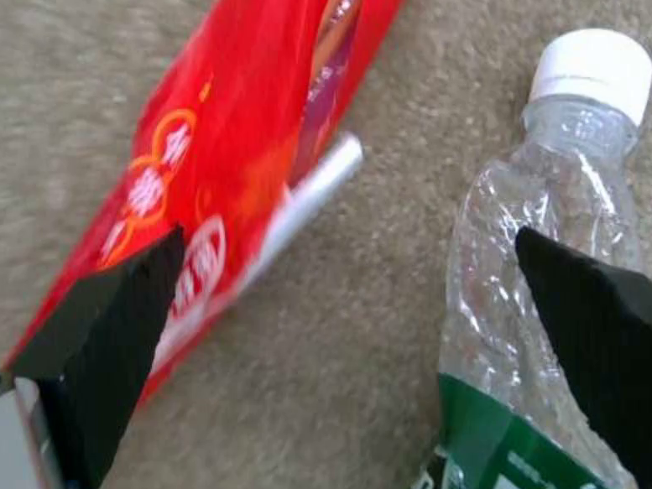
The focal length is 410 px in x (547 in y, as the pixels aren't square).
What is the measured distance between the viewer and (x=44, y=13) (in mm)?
159

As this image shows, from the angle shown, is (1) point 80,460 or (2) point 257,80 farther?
(2) point 257,80

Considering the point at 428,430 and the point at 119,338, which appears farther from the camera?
the point at 428,430

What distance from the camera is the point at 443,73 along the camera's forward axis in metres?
0.164

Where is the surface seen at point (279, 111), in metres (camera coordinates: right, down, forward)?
(-0.017, -0.037, 0.151)

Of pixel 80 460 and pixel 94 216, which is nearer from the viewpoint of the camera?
pixel 80 460

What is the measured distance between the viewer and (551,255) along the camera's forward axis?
0.356ft

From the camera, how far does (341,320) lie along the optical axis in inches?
6.71

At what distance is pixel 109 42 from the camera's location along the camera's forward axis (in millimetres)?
160

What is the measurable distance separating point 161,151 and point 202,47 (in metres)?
0.032

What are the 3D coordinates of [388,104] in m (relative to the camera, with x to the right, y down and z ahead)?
(0.025, -0.042, 0.165)

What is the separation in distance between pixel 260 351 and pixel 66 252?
3.34 inches

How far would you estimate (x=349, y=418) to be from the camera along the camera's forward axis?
174 millimetres

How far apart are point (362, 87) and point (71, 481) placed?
0.135 meters

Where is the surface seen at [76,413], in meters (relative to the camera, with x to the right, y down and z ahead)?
(-0.044, 0.022, 0.071)

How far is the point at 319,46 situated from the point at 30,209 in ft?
0.417

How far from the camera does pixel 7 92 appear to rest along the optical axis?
160 mm

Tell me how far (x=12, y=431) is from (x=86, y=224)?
11.9 centimetres

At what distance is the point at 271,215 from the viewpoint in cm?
15.6

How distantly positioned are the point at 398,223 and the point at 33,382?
0.130 metres

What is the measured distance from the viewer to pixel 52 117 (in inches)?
6.36
